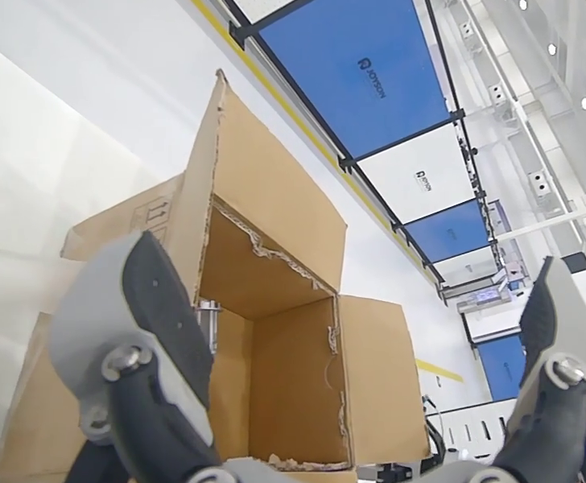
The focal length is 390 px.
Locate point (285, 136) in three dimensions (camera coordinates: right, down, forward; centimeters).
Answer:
(-4.2, -63.9, 236.6)

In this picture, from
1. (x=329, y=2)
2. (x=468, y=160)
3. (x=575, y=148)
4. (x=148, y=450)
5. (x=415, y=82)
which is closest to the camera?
(x=148, y=450)

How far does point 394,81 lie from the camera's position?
250.5 cm

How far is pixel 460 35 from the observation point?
18.929ft

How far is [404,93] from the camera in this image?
2576mm

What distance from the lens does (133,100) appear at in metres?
1.409

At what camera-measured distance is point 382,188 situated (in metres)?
3.362

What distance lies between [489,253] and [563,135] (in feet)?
9.494

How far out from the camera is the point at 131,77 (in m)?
1.438

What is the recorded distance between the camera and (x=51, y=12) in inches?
48.42

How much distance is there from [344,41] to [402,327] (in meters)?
2.162

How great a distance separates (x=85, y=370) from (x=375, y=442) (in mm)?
481

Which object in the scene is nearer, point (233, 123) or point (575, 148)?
point (233, 123)

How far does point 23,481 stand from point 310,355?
33.8cm

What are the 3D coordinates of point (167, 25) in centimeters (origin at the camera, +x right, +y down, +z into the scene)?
(-53.4, -92.3, 170.2)

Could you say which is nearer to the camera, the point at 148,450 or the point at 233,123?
the point at 148,450

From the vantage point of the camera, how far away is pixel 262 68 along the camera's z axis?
2392 mm

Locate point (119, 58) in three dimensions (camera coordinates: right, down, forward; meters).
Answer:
(-0.602, -0.638, 1.410)

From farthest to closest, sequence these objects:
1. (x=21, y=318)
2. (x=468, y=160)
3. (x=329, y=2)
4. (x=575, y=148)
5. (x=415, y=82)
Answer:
(x=575, y=148)
(x=468, y=160)
(x=415, y=82)
(x=329, y=2)
(x=21, y=318)

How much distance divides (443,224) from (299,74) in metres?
2.223

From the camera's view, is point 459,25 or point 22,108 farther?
point 459,25

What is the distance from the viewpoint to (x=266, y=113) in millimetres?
2265

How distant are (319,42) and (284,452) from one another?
2312 millimetres
